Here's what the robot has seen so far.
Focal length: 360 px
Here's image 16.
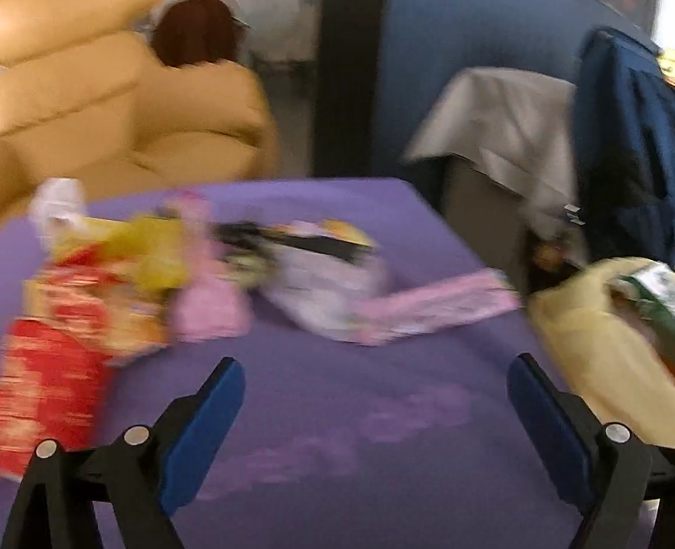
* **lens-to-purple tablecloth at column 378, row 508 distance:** 14.9cm
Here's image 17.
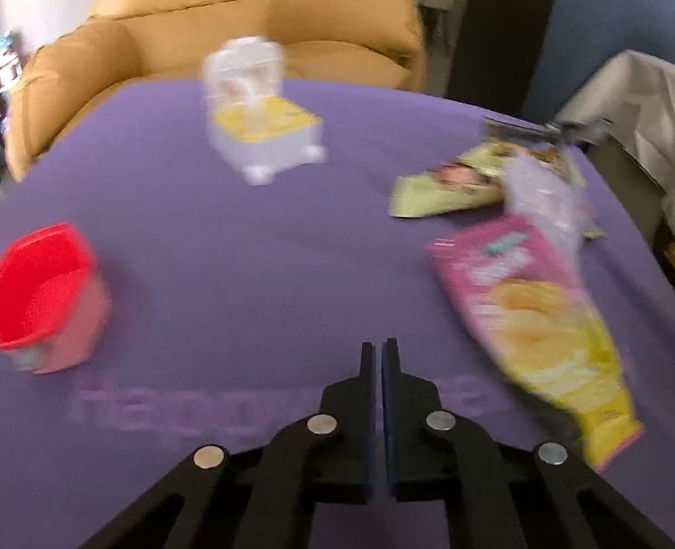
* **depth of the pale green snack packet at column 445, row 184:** 19.7cm
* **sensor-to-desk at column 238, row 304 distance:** 15.9cm
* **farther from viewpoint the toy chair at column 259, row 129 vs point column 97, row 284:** The toy chair at column 259, row 129
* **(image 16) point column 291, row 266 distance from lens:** 23.3cm
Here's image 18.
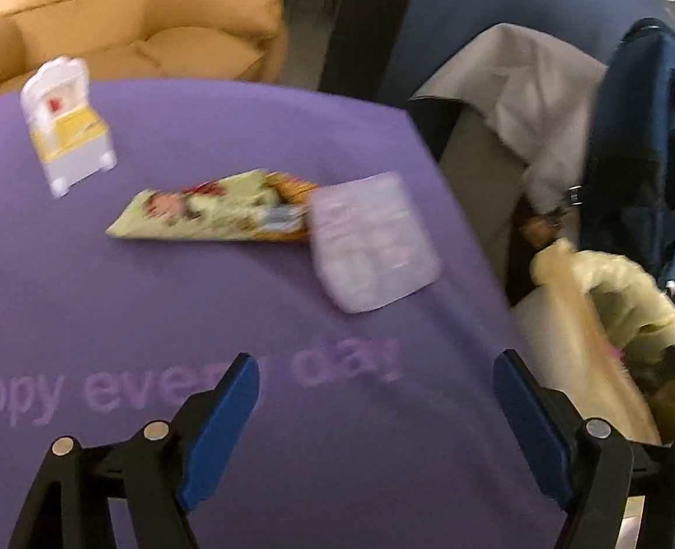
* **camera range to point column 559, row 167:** 38.3cm
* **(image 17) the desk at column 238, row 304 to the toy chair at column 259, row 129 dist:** 11.1cm
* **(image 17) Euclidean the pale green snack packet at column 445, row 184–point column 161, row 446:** 19.5cm
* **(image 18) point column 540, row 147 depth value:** 41.7cm
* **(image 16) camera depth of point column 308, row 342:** 23.2cm
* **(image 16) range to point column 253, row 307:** 25.3cm
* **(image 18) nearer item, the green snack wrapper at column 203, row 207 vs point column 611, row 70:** The green snack wrapper at column 203, row 207
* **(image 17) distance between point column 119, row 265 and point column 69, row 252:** 3.2cm
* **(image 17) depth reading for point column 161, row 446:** 11.4cm
